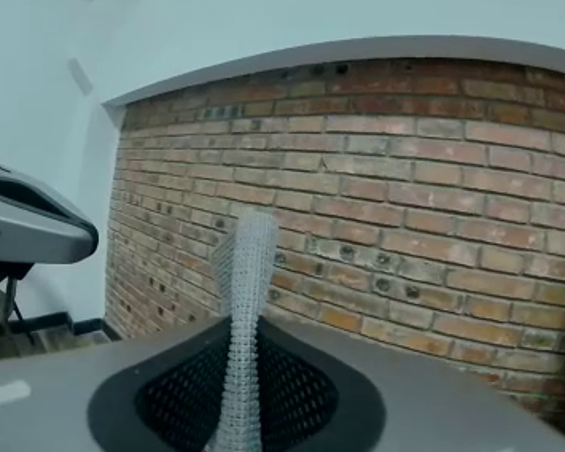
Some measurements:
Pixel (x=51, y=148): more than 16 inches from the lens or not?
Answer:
yes
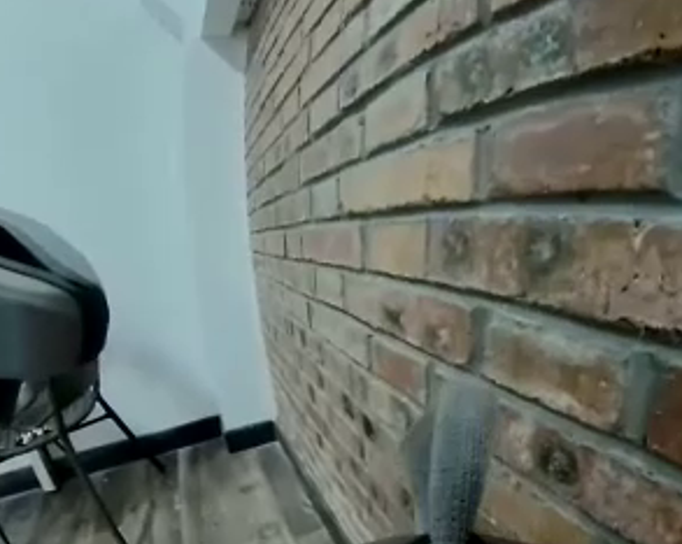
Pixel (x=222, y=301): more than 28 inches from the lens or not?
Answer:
yes
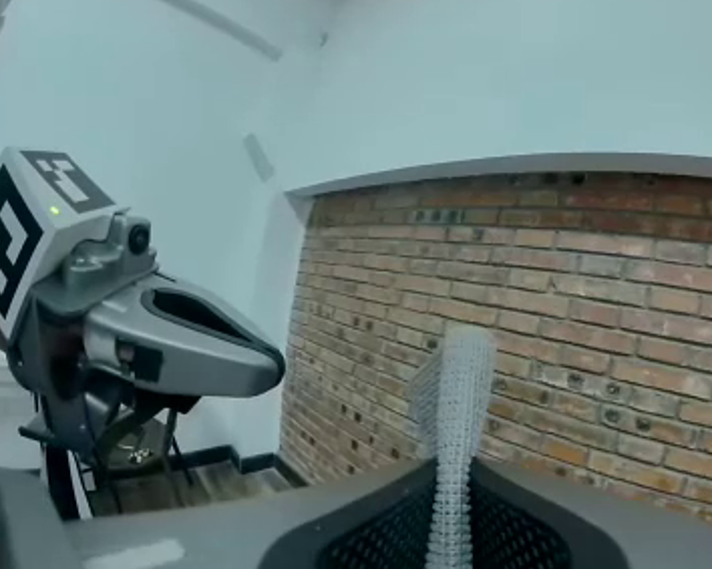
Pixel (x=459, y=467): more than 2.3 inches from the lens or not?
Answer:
yes
